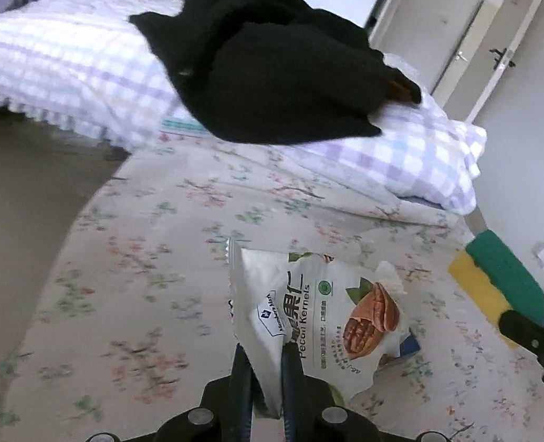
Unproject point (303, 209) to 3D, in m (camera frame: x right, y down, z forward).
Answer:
(0.035, -0.014, 0.364)

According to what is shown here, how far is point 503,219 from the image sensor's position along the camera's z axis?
50.28 inches

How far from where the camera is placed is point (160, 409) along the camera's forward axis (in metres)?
0.162

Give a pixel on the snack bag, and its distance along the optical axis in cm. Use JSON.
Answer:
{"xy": [321, 321], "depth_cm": 13.9}

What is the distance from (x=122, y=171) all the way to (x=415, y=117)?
367mm

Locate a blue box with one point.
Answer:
[407,345]

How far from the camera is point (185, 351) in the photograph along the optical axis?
7.78 inches

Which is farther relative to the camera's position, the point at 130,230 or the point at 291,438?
the point at 130,230

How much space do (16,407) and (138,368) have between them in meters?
0.091

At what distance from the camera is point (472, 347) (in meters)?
0.295

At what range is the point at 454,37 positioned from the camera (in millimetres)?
2782

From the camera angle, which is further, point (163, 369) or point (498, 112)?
point (498, 112)

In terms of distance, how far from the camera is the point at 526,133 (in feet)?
4.141

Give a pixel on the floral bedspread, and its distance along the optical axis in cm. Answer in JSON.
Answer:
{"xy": [153, 284], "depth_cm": 22.9}

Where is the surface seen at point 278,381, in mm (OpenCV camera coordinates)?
(2, 55, 100)

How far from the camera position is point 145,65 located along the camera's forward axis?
1.386 ft

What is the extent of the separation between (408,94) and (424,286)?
0.269 meters

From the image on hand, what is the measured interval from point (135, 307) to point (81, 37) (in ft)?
1.728

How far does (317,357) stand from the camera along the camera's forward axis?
0.130 m

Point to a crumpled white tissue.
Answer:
(390,279)
